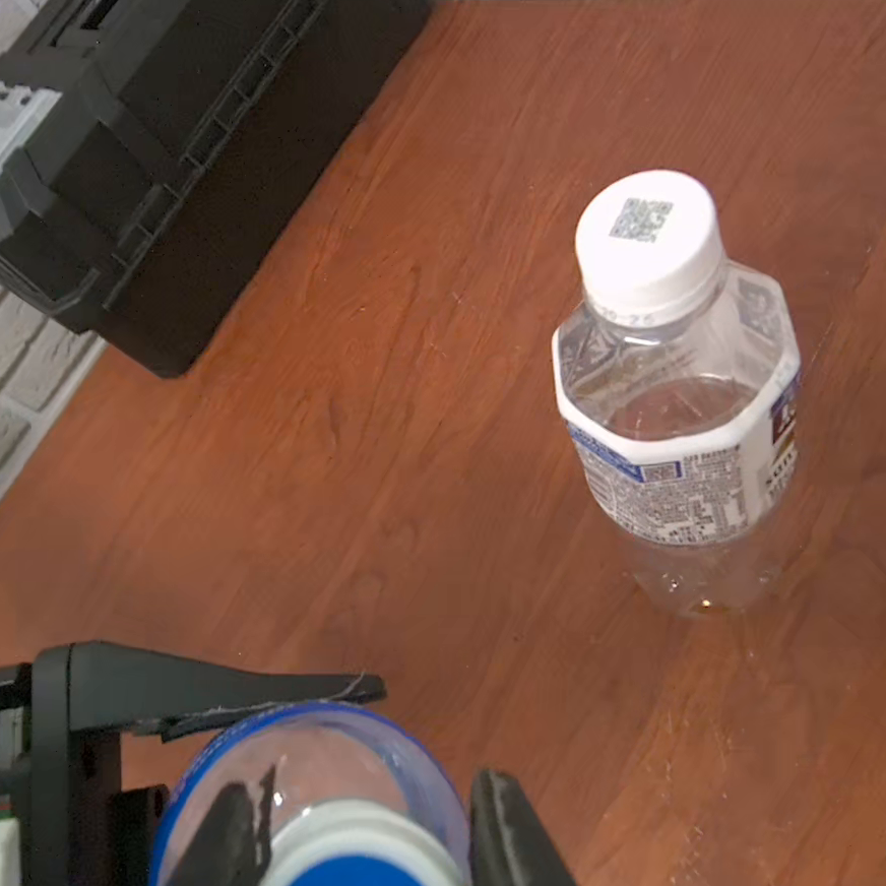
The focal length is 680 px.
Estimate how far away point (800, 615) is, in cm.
29.2
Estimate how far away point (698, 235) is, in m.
0.15
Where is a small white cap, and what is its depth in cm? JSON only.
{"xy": [645, 234], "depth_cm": 15.0}
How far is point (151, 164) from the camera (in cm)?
45.7
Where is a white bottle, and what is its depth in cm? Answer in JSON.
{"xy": [680, 344], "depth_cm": 16.5}
